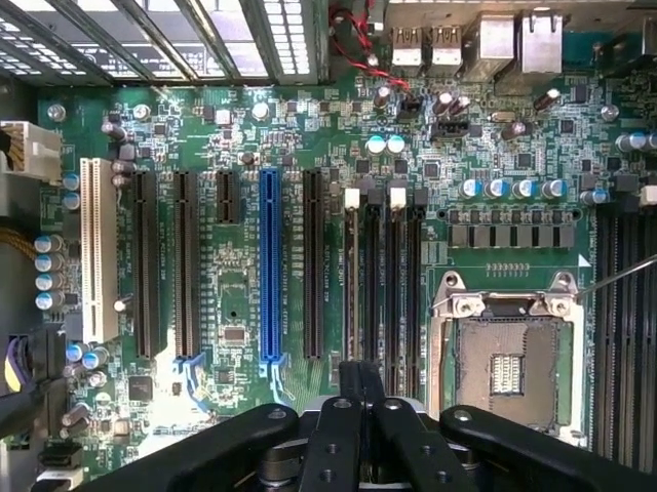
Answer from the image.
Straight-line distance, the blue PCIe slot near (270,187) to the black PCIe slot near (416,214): 70mm.
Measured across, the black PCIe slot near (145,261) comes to 12mm.
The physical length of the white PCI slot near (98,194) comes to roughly 85mm.
